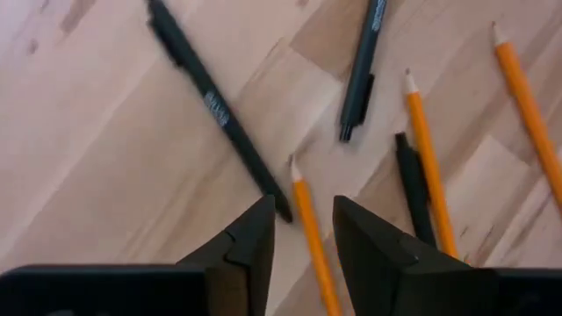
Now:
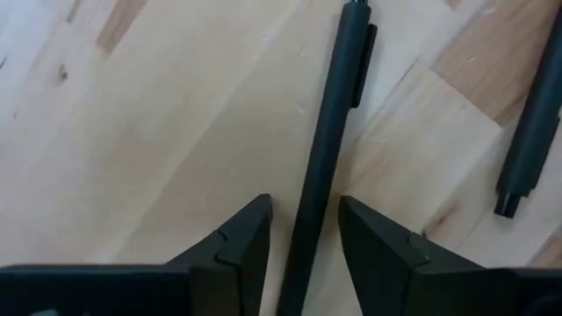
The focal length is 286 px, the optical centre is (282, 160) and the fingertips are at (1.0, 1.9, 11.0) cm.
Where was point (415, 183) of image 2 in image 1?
[286, 122]
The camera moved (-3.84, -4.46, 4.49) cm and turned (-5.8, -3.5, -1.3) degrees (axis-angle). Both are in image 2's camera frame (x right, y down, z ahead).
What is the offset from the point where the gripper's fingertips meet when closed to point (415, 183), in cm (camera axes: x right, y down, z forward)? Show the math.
Same point in image 1: (286, 122)
Lens distortion: small
Corrected for the turn = (286, 122) rotated by (5.8, 3.5, 1.3) degrees = (305, 92)
Shift in x = 305 - 415 = -110 px
Pixels from centre = 305 - 282 = 23 px
Depth = (focal length × move right - pixels from centre × move ahead) / shift = (286 × (-3.84) - 23 × 4.49) / (-110) = (-1098.24 - 103.27) / (-110) = -1201.51 / (-110) = 10.9 cm
Right of the camera = (x - centre x) × depth / focal length = (415 - 282) × 10.9 / 286 = 5.1 cm
Down from the camera = (y - centre y) × depth / focal length = (183 - 160) × 10.9 / 286 = 0.9 cm
From the fingertips = (right, down, depth) - fingertips = (5.1, 0.9, 10.9) - (1.0, 1.9, 11.0) = (4.1, -1.0, -0.1) cm
Between the fingers? maybe
